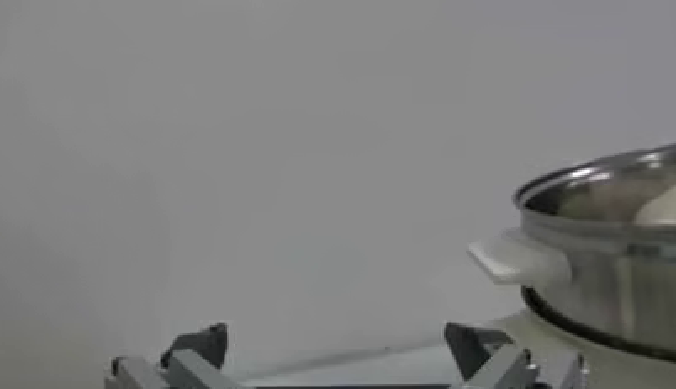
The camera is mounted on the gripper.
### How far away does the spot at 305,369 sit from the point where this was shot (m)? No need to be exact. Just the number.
0.71

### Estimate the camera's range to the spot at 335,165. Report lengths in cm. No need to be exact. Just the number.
69

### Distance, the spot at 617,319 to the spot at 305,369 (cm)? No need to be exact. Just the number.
47

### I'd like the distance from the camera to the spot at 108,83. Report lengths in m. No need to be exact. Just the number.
0.67

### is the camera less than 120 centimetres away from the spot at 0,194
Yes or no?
yes

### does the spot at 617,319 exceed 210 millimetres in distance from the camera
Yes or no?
yes

